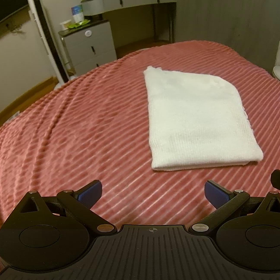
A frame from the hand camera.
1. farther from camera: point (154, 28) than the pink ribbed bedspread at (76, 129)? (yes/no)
yes
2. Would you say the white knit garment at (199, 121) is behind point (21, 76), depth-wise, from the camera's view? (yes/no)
no
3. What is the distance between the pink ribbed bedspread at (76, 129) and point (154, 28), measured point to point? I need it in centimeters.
~181.1 cm
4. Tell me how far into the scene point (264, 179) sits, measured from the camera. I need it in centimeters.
~22.5 cm
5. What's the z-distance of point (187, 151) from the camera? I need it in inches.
~10.6 in
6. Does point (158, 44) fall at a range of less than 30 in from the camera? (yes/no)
no
